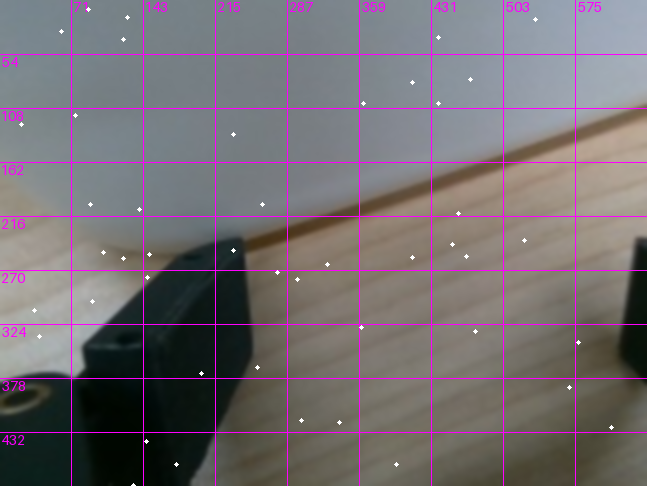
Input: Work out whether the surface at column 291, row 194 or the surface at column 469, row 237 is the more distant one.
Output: Ranking the surface at column 291, row 194 and the surface at column 469, row 237 by depth, the farther comes out as the surface at column 469, row 237.
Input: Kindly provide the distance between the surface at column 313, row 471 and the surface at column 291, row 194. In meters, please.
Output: Taking depth into account, the surface at column 313, row 471 and the surface at column 291, row 194 are 0.048 meters apart.
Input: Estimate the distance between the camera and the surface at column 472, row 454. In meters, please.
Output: In this image, the depth of the surface at column 472, row 454 is roughly 0.092 meters.
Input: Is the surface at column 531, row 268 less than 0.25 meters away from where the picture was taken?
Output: yes
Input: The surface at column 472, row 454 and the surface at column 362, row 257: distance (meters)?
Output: The Euclidean distance from the surface at column 472, row 454 to the surface at column 362, row 257 measures 0.044 meters.
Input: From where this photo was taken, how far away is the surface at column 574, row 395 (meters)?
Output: The distance between the lens and the surface at column 574, row 395 is 0.095 meters.
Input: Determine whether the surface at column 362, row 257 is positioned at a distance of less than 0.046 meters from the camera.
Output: no
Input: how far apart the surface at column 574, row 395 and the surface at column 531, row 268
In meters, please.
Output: From the surface at column 574, row 395 to the surface at column 531, row 268 it is 0.027 meters.
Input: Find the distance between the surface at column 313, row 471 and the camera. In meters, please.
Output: The camera is separated from the surface at column 313, row 471 by 0.094 meters.
